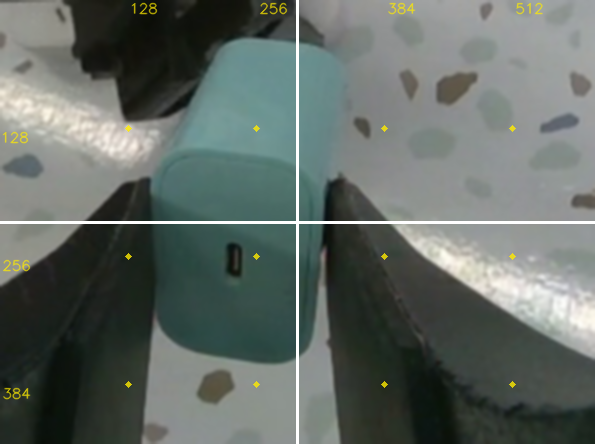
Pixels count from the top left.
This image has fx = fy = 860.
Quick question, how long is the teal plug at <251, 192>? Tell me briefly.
Best guess, 5.6 cm.
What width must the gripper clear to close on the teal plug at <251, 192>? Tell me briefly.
It measures about 2.7 cm.
